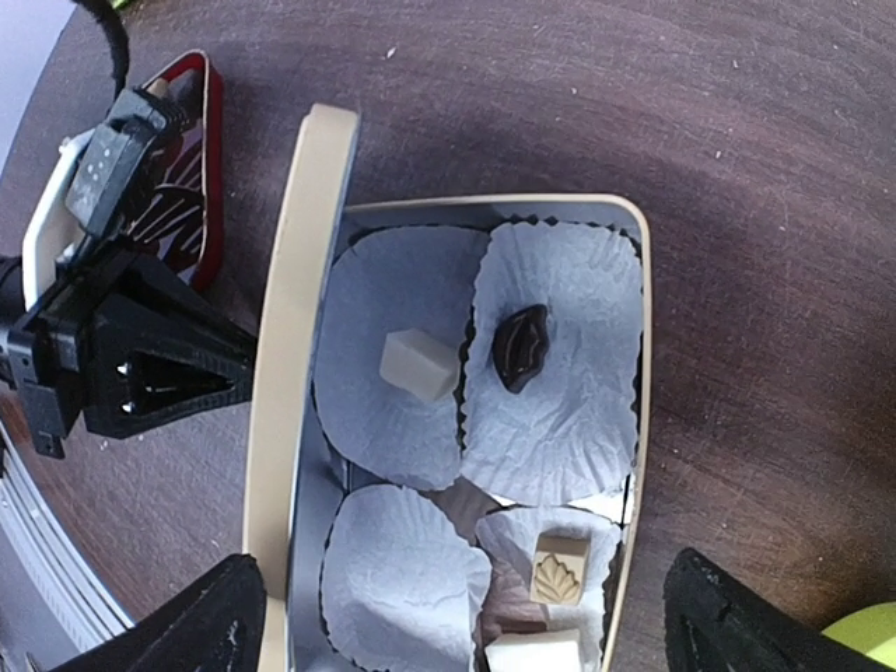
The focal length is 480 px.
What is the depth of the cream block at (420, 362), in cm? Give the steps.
True size ≈ 2.1 cm
Edges: (407, 391), (432, 338)
Apparent size = √((432 − 407)² + (391 − 338)²) = 59 px
Distance from the camera = focal length × true size / apparent size = 480 × 2.1 / 59 = 17.1 cm
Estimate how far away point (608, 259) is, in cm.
15.4
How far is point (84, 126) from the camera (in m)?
0.31
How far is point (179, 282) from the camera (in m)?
0.19
